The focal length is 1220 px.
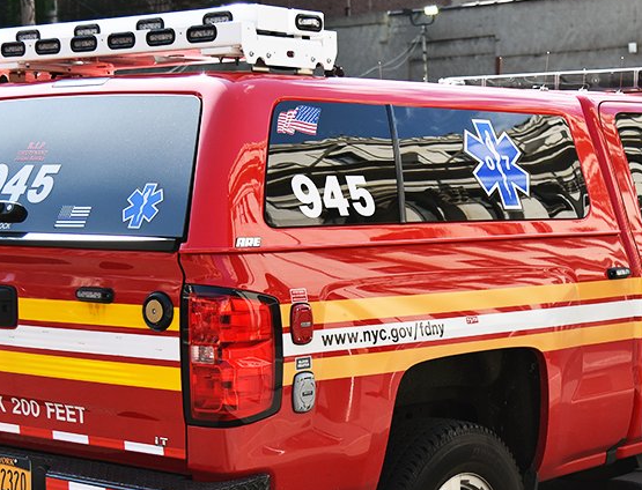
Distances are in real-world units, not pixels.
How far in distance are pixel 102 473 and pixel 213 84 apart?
1300 mm

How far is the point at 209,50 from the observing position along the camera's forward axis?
14.0ft

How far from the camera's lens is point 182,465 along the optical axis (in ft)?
12.5

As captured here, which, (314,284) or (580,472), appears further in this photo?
(580,472)

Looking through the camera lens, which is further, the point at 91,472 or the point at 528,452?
the point at 528,452

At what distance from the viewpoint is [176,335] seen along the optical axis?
12.2ft

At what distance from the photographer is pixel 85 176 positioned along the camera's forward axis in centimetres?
416

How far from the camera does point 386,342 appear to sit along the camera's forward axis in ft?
13.5

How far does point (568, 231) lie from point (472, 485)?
115 cm

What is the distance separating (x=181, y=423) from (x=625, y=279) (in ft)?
7.21

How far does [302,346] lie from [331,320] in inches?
6.0

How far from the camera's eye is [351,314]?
13.1 ft

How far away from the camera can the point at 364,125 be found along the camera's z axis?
4.32m

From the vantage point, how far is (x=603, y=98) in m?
5.45

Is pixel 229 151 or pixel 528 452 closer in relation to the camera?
pixel 229 151

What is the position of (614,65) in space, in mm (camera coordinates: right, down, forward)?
(6146, -3757, 25575)

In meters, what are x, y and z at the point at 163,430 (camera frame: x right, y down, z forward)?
(-0.49, 0.58, 3.80)

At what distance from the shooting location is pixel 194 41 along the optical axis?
4310 mm

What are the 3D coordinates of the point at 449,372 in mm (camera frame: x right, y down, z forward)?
(482, 480, 4554)

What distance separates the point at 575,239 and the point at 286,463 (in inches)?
68.9

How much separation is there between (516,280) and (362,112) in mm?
882
